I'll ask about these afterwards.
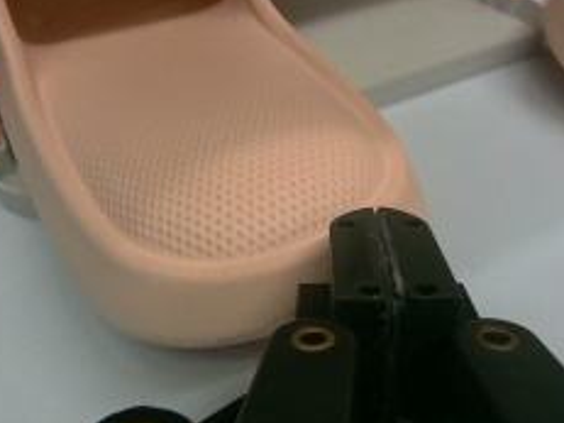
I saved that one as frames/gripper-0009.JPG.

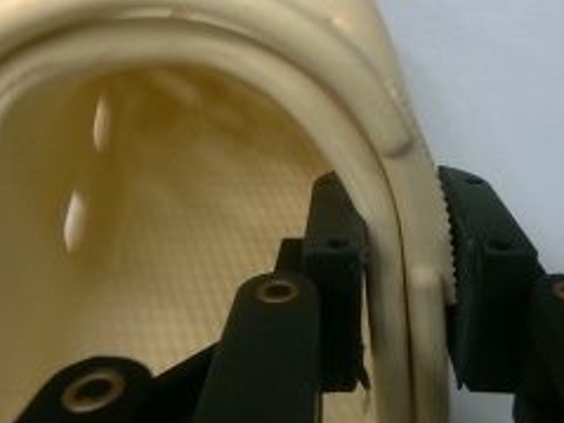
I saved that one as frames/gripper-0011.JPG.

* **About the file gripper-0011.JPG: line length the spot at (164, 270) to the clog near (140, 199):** 2.4 cm.
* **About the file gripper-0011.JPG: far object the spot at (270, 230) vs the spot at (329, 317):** The spot at (270, 230).
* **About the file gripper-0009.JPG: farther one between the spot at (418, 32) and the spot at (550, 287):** The spot at (418, 32).
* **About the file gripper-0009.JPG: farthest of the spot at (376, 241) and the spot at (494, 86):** The spot at (494, 86).
